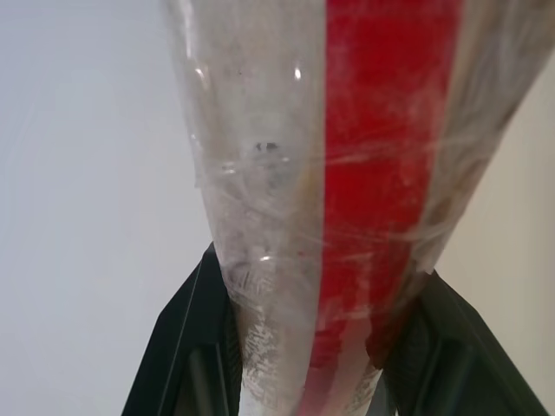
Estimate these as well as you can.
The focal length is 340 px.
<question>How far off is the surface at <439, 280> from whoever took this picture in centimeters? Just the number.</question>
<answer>7.4</answer>
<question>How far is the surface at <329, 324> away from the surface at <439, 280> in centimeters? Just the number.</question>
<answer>2.7</answer>
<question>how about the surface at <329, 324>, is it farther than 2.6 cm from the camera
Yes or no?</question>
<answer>yes</answer>
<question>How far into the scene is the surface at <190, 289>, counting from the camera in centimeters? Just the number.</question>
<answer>7.0</answer>
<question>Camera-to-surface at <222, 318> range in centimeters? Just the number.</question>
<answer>6.5</answer>
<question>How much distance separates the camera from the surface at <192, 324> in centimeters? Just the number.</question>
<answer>6.4</answer>
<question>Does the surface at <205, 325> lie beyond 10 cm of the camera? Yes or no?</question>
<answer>no</answer>
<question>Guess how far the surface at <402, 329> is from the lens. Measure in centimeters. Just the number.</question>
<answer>7.2</answer>
